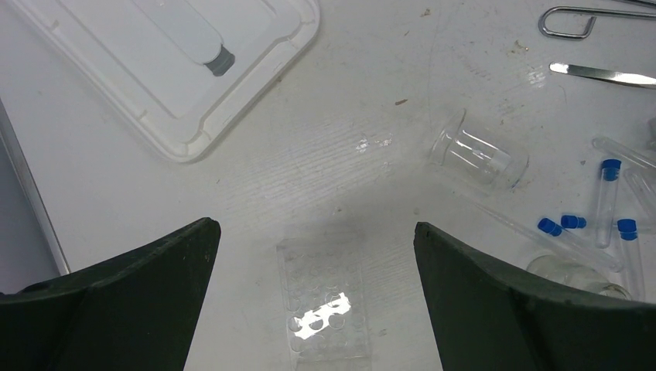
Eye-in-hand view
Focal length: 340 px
### Suppose the fingertips of the gripper sit at the origin. Along the camera axes, x right, y down, z forward, where is the small vial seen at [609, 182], in centimetres?
(27.8, -2.4, 16.9)

### Estimate the white lid's position minus the fingertip point, component-wise along the camera axes x right, y down, z forward, in centimetres.
(-17.8, -16.5, 19.7)

